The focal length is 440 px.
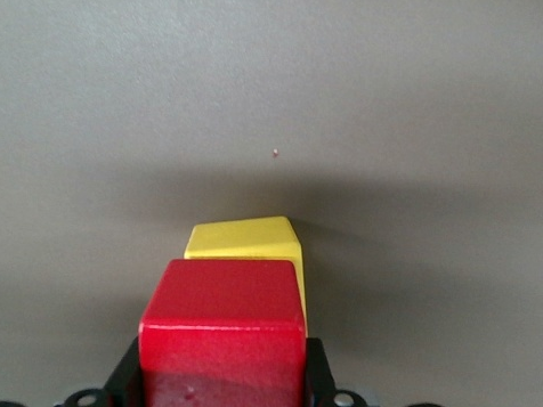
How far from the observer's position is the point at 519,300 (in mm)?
259

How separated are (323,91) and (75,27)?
0.123 m

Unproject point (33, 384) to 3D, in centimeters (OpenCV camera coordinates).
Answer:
(-13.4, 10.2, 24.4)

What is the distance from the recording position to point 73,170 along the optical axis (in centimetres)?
21.9

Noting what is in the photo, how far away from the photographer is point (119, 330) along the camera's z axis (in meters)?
0.241

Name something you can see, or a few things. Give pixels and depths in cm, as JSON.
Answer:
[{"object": "yellow cube", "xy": [245, 239], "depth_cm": 20.3}, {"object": "deep red block", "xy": [223, 355], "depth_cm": 13.6}]

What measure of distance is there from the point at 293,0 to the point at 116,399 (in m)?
0.184

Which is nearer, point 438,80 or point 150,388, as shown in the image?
point 150,388

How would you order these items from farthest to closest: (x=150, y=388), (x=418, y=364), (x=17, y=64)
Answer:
1. (x=418, y=364)
2. (x=17, y=64)
3. (x=150, y=388)

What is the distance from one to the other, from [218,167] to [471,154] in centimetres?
13.3

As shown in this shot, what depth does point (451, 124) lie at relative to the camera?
9.11 inches

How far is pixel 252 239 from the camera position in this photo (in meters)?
0.203

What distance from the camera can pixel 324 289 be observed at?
9.69 inches

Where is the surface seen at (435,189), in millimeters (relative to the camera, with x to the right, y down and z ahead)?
(87, -7, 239)

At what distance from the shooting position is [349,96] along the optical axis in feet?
0.733

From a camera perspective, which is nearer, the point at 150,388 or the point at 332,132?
the point at 150,388

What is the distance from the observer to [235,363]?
13.6 cm
